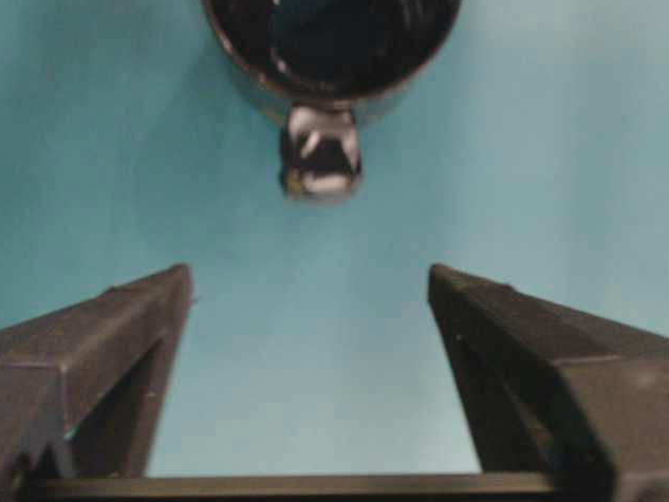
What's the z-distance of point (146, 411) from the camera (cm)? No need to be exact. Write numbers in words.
Thirteen centimetres
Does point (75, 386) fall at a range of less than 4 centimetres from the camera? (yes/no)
No
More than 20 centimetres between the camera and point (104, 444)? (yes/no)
No
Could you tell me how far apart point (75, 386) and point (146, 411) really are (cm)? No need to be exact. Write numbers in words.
Four centimetres
